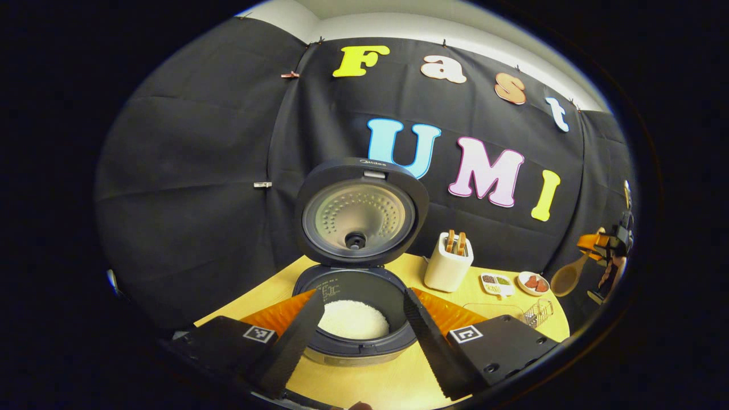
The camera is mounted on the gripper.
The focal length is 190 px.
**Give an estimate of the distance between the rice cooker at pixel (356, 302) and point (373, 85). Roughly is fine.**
1037mm

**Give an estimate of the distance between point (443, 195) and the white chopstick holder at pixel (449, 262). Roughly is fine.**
371mm

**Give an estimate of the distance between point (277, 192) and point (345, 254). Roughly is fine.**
702mm

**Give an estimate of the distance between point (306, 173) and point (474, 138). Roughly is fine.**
836mm

